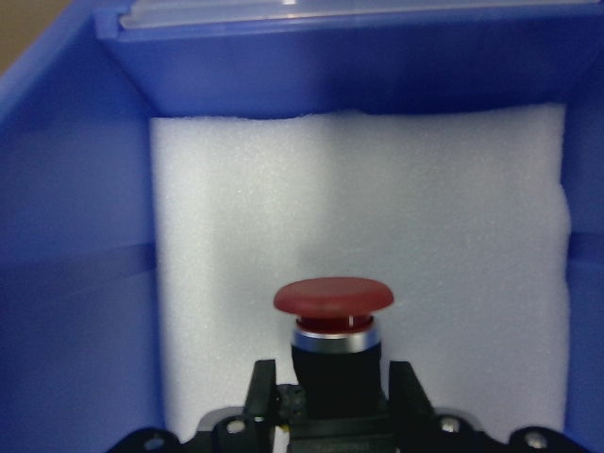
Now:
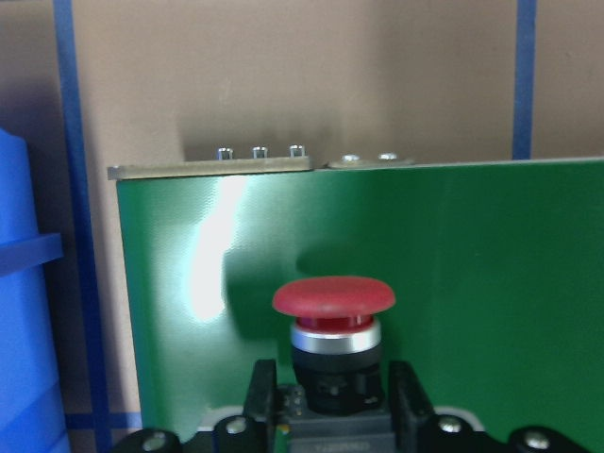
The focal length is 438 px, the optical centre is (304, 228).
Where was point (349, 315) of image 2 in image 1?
moved
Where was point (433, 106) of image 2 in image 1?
out of view
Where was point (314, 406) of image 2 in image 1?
moved
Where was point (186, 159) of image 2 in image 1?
out of view
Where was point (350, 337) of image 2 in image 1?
moved
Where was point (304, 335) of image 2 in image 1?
moved
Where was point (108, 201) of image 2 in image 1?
out of view
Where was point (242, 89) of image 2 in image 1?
out of view
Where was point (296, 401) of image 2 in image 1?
moved
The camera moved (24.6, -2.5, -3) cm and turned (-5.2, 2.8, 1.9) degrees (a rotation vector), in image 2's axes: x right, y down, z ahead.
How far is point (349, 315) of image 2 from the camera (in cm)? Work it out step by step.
Match in image 1: it moved, so can't triangulate
Depth ≈ 13.6 cm
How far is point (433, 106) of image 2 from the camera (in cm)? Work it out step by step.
Match in image 1: out of view, so can't triangulate
Depth ≈ 23.2 cm
